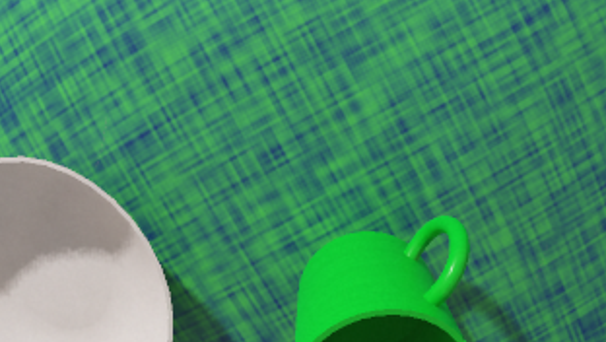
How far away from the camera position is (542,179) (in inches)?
13.32

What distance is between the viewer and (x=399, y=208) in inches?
13.55

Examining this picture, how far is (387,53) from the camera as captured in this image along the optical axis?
1.064ft

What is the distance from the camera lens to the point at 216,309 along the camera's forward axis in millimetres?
362

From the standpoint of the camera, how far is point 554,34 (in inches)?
12.54

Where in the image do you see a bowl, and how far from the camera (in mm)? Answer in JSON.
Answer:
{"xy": [49, 288], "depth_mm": 359}

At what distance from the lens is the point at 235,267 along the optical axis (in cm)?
35.5
